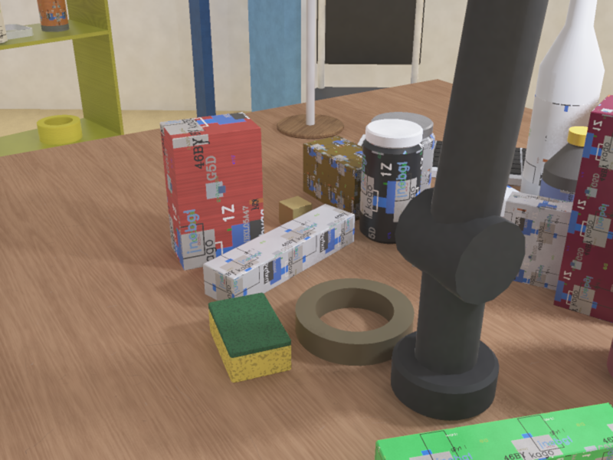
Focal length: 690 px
From point (501, 139) to the block at (293, 208) it is 40.8 cm.
From the jar at (388, 175) to the box at (212, 185) it is 20.1 cm.
From point (433, 8) to point (226, 264) it is 342.7 cm.
From point (478, 385) to point (604, 426) it is 9.5 cm.
From point (568, 292) to point (437, 136) it is 54.0 cm.
The estimated depth of the jar at (388, 175) from the camera is 78.7 cm.
The range from the camera to the block at (293, 208) is 85.0 cm.
